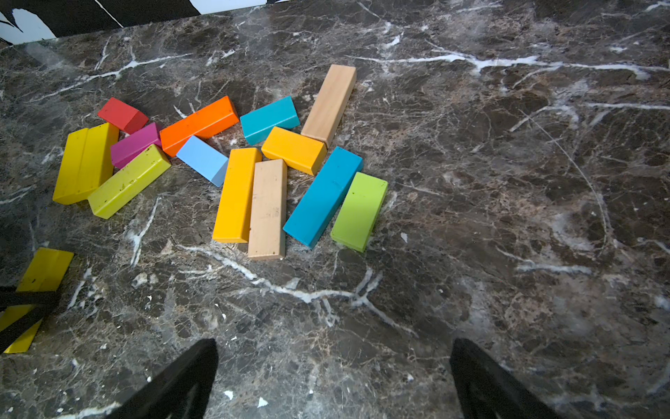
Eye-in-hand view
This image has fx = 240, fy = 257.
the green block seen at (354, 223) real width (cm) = 3
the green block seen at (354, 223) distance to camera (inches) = 8
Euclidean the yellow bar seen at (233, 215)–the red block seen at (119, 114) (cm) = 23
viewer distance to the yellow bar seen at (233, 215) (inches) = 9
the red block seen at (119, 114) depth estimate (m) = 0.30
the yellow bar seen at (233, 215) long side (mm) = 91
